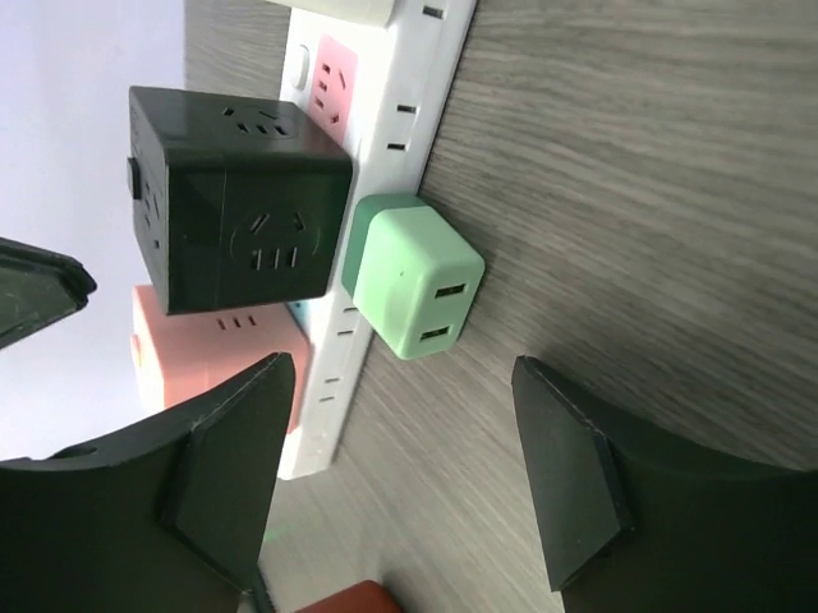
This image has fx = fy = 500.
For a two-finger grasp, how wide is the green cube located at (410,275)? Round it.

2 in

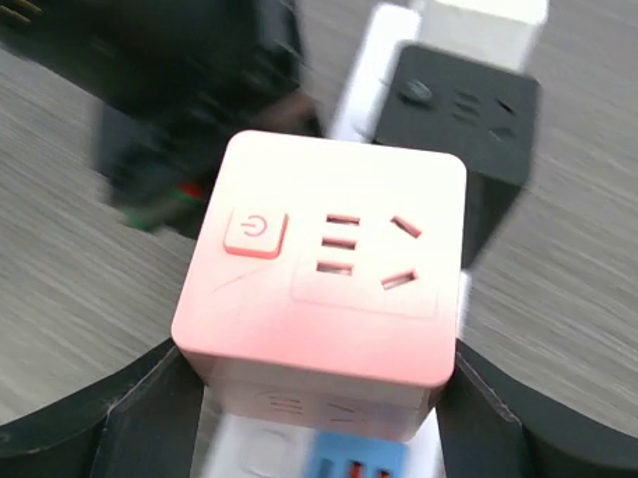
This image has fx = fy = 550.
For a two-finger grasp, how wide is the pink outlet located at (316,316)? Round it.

2 in

